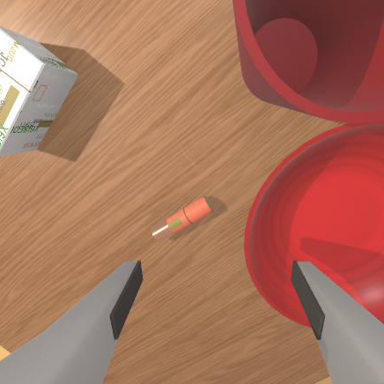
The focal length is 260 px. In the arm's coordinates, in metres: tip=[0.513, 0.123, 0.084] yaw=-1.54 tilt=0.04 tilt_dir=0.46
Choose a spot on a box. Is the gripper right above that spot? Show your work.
Box: pixel (11, 94)
Going straight down, the gripper lands at: (218, 200)
Error right in the picture: about -0.117 m
Error up in the picture: about 0.075 m
Picture right, in the arm's axes = (cos(yaw), sin(yaw)) = (cos(-1.54), sin(-1.54)) = (0.031, -1.000)
Picture up, in the arm's axes = (-sin(yaw), cos(yaw)) = (1.000, 0.031)
Move = error right * picture right + error up * picture up = -0.117 * (0.031, -1.000) + 0.075 * (1.000, 0.031) = (0.071, 0.119) m
New position = tip + move = (0.513, 0.123) + (0.071, 0.119) = (0.584, 0.242) m
Distance to move = sqrt(0.071^2 + 0.119^2) = 0.139 m
Lined up (within 0.02 m)? 0.139 >= 0.02, so no
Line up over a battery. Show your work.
Battery: pixel (182, 219)
Going straight down, the gripper lands at: (218, 200)
Error right in the picture: about -0.026 m
Error up in the picture: about -0.010 m
Picture right, in the arm's axes = (cos(yaw), sin(yaw)) = (cos(-1.54), sin(-1.54)) = (0.031, -1.000)
Picture up, in the arm's axes = (-sin(yaw), cos(yaw)) = (1.000, 0.031)
Move = error right * picture right + error up * picture up = -0.026 * (0.031, -1.000) + (-0.010) * (1.000, 0.031) = (-0.011, 0.026) m
New position = tip + move = (0.513, 0.123) + (-0.011, 0.026) = (0.502, 0.149) m
Distance to move = sqrt((-0.011)^2 + 0.026^2) = 0.028 m
Lined up before the move (within 0.02 m)? 0.028 >= 0.02, so no
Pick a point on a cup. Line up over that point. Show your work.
Cup: pixel (359, 52)
Going straight down, the gripper lands at: (218, 200)
Error right in the picture: about 0.068 m
Error up in the picture: about 0.090 m
Picture right, in the arm's axes = (cos(yaw), sin(yaw)) = (cos(-1.54), sin(-1.54)) = (0.031, -1.000)
Picture up, in the arm's axes = (-sin(yaw), cos(yaw)) = (1.000, 0.031)
Move = error right * picture right + error up * picture up = 0.068 * (0.031, -1.000) + 0.090 * (1.000, 0.031) = (0.092, -0.065) m
New position = tip + move = (0.513, 0.123) + (0.092, -0.065) = (0.605, 0.058) m
Distance to move = sqrt(0.092^2 + (-0.065)^2) = 0.113 m
Lined up before the move (within 0.02 m)? 0.113 >= 0.02, so no
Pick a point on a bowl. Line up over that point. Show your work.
Bowl: pixel (368, 218)
Going straight down, the gripper lands at: (218, 200)
Error right in the picture: about 0.117 m
Error up in the picture: about -0.013 m
Picture right, in the arm's axes = (cos(yaw), sin(yaw)) = (cos(-1.54), sin(-1.54)) = (0.031, -1.000)
Picture up, in the arm's axes = (-sin(yaw), cos(yaw)) = (1.000, 0.031)
Move = error right * picture right + error up * picture up = 0.117 * (0.031, -1.000) + (-0.013) * (1.000, 0.031) = (-0.009, -0.117) m
New position = tip + move = (0.513, 0.123) + (-0.009, -0.117) = (0.504, 0.006) m
Distance to move = sqrt((-0.009)^2 + (-0.117)^2) = 0.117 m
Lined up before the move (within 0.02 m)? 0.117 >= 0.02, so no
